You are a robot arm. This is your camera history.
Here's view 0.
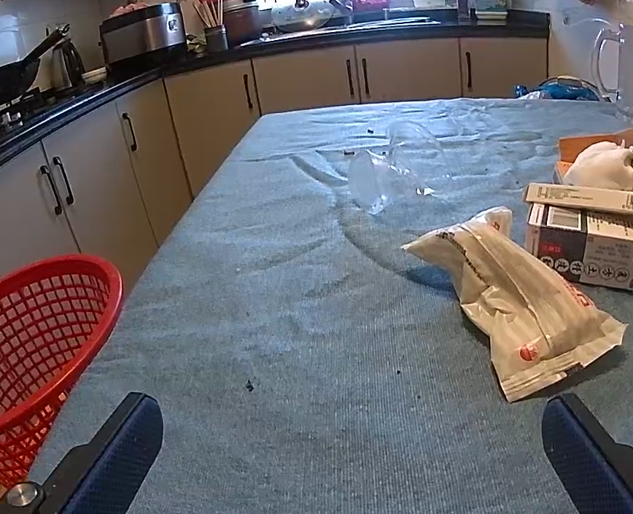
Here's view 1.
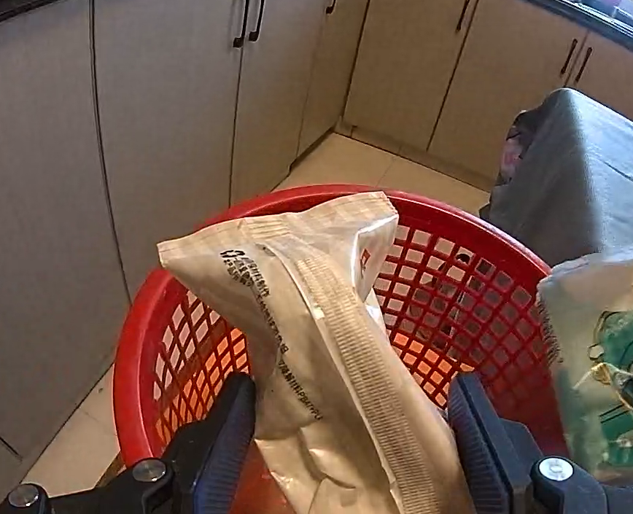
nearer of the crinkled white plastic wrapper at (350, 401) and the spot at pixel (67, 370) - the crinkled white plastic wrapper at (350, 401)
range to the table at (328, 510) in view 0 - 14.6 centimetres
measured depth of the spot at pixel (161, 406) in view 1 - 15.5 centimetres
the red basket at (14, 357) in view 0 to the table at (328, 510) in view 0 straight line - 36.0 centimetres
